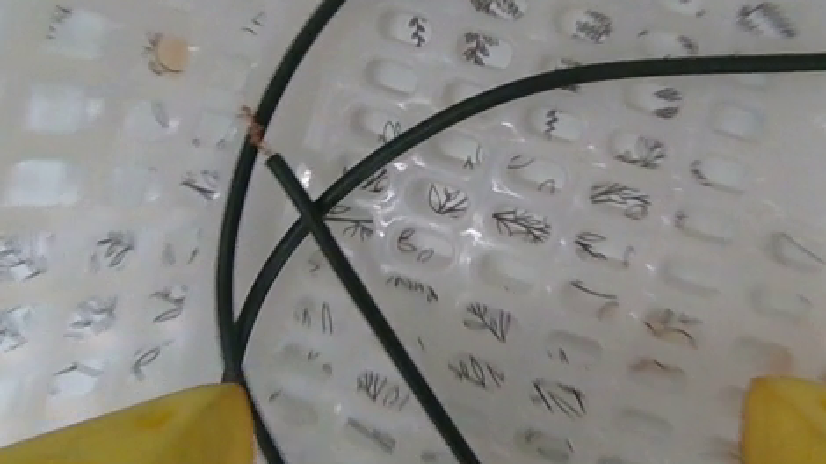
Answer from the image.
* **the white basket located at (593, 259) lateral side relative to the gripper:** right
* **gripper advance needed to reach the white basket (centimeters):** 3
